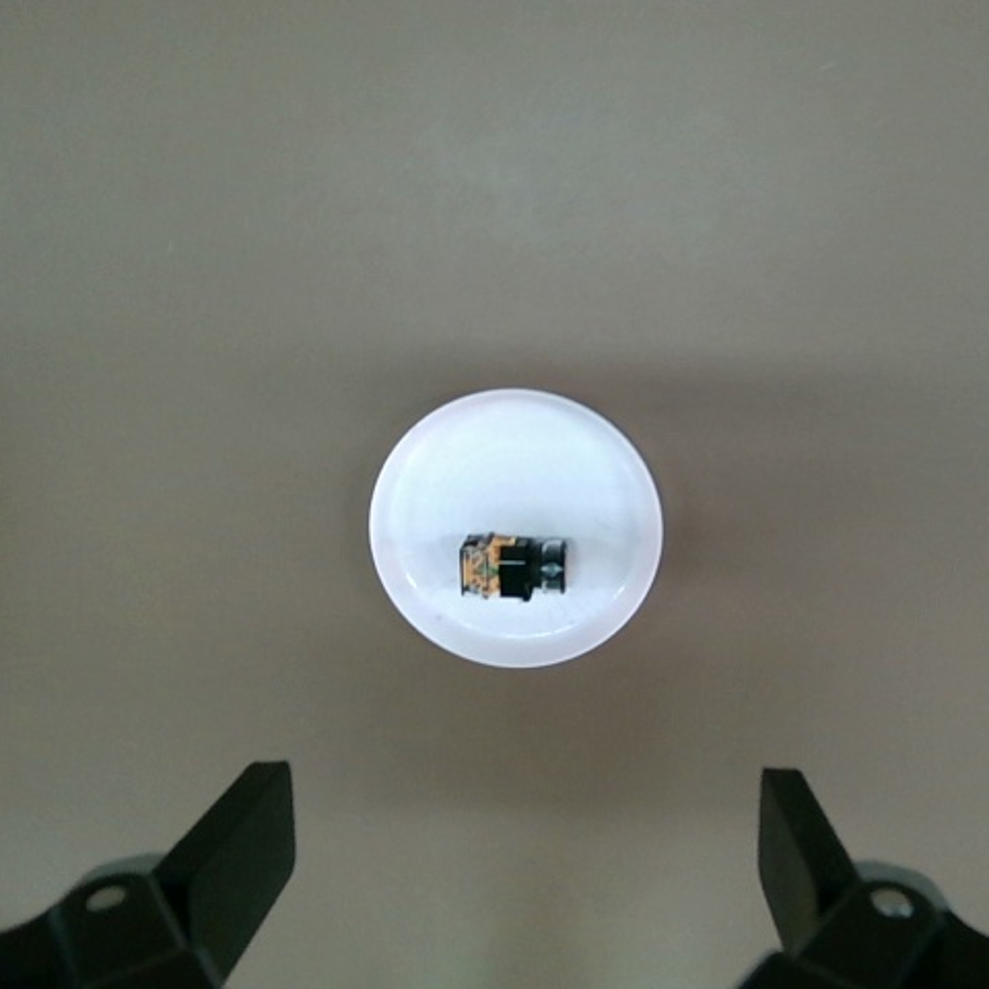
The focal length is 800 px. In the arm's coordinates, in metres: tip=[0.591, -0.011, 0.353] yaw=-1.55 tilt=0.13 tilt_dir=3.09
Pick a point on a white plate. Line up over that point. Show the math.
White plate: at (509, 462)
Where the gripper would land: (568, 455)
Gap right in the image: about -0.037 m
Gap up in the image: about -0.004 m
Image right, in the arm's axes = (cos(yaw), sin(yaw)) = (cos(-1.55), sin(-1.55)) = (0.021, -1.000)
Image up, in the arm's axes = (-sin(yaw), cos(yaw)) = (1.000, 0.021)
Move = gap right * image right + gap up * image up = -0.037 * (0.021, -1.000) + (-0.004) * (1.000, 0.021) = (-0.005, 0.037) m
Goal = tip + move = (0.591, -0.011) + (-0.005, 0.037) = (0.586, 0.026) m
Distance to move = sqrt((-0.005)^2 + 0.037^2) = 0.037 m
Lined up before the move (within 0.02 m)? 0.037 >= 0.02, so no
